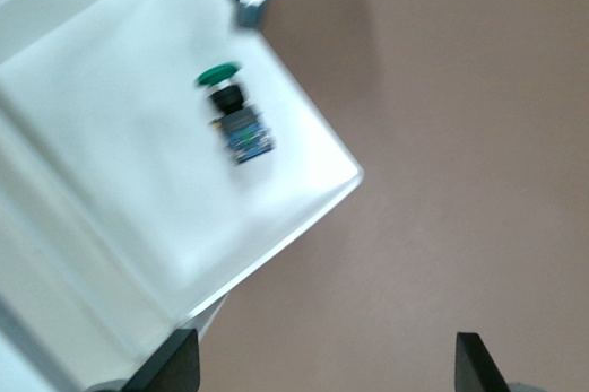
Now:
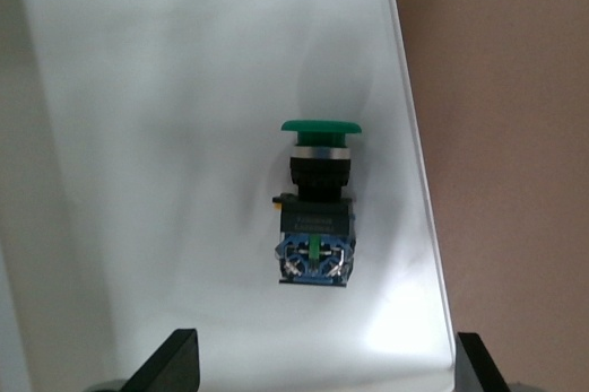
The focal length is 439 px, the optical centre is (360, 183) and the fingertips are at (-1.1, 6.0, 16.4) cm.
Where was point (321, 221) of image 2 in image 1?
[241, 120]
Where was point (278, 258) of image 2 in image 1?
[231, 151]
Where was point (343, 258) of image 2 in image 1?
[266, 134]
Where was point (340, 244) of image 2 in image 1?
[260, 127]
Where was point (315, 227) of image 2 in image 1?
[240, 125]
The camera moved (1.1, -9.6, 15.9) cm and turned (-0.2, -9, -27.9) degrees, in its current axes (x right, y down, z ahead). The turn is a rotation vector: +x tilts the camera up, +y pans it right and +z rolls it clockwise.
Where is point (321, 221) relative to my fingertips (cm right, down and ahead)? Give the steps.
Match in image 1: (241, 120)
Lens distortion: small
Corrected for the turn = (241, 120) rotated by (0.2, 9, 27.9) degrees = (352, 89)
Shift in y = 89 - 221 = -132 px
Pixels from centre = 89 - 183 = -94 px
Depth = (focal length × move down - pixels from centre × move ahead) / shift = (439 × (-9.6) - (-94) × 15.9) / (-132) = (-4214.4 - (-1494.6)) / (-132) = -2719.8 / (-132) = 20.6 cm
Right of the camera = (x - centre x) × depth / focal length = (321 - 360) × 20.6 / 439 = -1.8 cm
Down from the camera = (y - centre y) × depth / focal length = (221 - 183) × 20.6 / 439 = 1.8 cm
From the fingertips = (right, down, depth) - fingertips = (-1.8, 1.8, 20.6) - (-1.1, 6.0, 16.4) = (-0.7, -4.2, 4.2) cm
Is that point where the fingertips would close? no
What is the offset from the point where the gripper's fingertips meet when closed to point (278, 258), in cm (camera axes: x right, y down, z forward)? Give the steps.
Match in image 1: (231, 151)
Lens distortion: small
Corrected for the turn = (231, 151) rotated by (0.2, 9, 27.9) degrees = (330, 112)
Shift in y = 112 - 258 = -146 px
Pixels from centre = 112 - 183 = -71 px
Depth = (focal length × move down - pixels from centre × move ahead) / shift = (439 × (-9.6) - (-71) × 15.9) / (-146) = (-4214.4 - (-1128.9)) / (-146) = -3085.5 / (-146) = 21.1 cm
Right of the camera = (x - centre x) × depth / focal length = (278 - 360) × 21.1 / 439 = -3.9 cm
Down from the camera = (y - centre y) × depth / focal length = (258 - 183) × 21.1 / 439 = 3.6 cm
From the fingertips = (right, down, depth) - fingertips = (-3.9, 3.6, 21.1) - (-1.1, 6.0, 16.4) = (-2.8, -2.4, 4.7) cm
Is that point where the fingertips would close? no
